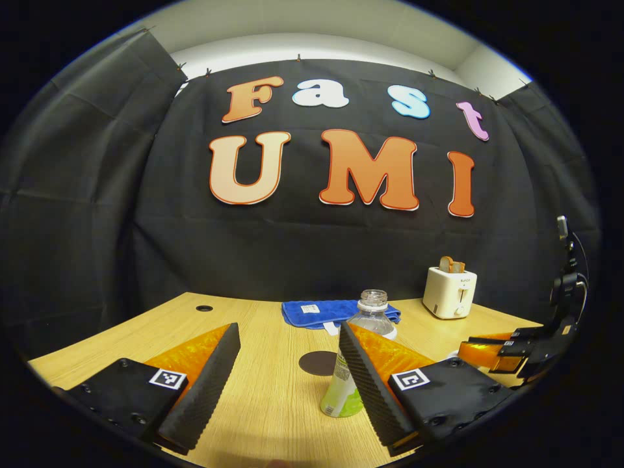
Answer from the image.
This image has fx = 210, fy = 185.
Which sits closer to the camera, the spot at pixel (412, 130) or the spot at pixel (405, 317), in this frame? The spot at pixel (405, 317).
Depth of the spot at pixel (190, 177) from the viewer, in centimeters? About 68.8 centimeters.
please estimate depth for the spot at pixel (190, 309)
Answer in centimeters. About 51.2 centimeters.
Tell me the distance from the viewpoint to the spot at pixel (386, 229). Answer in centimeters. About 71.1 centimeters.
